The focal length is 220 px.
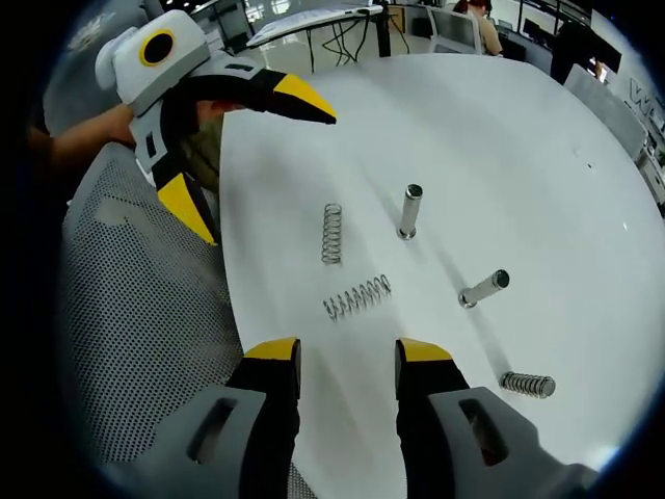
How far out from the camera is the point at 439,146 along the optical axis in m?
0.224

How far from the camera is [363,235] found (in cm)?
18.8

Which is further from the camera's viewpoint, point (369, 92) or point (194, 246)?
point (369, 92)

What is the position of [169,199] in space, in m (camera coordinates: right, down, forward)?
(-0.097, -0.026, 0.095)

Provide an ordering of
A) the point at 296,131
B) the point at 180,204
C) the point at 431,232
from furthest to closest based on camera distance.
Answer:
1. the point at 296,131
2. the point at 431,232
3. the point at 180,204

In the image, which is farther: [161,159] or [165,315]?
[165,315]

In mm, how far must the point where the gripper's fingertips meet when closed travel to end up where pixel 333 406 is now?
60

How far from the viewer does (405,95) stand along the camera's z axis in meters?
0.286

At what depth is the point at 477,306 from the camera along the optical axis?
5.74 inches

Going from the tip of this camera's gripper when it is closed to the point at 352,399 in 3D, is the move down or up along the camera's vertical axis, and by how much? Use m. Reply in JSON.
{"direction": "down", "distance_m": 0.051}

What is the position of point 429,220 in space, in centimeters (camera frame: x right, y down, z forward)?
(7.8, -2.2, 18.4)

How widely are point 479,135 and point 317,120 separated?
9.13 inches

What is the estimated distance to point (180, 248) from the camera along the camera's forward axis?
0.637 feet

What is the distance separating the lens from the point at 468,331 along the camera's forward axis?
13.9 centimetres

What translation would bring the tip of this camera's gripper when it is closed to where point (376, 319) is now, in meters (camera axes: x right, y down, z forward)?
(0.022, -0.006, 0.031)

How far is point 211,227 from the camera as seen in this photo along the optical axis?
0.108m

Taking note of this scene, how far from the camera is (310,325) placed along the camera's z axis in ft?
0.531

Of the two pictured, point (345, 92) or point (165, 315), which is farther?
point (345, 92)

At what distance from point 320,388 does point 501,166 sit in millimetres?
294

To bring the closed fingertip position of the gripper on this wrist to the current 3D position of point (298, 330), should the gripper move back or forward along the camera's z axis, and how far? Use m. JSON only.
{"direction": "forward", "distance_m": 0.036}

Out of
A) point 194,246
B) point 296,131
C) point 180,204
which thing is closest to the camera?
point 180,204

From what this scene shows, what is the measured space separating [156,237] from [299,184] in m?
0.169

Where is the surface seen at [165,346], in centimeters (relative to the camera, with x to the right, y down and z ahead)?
(-15.7, 9.1, 13.4)

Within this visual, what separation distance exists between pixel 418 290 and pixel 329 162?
6.43 inches

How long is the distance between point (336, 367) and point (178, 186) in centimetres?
16.0

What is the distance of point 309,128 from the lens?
272mm

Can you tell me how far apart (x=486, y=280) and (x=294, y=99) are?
16.4cm
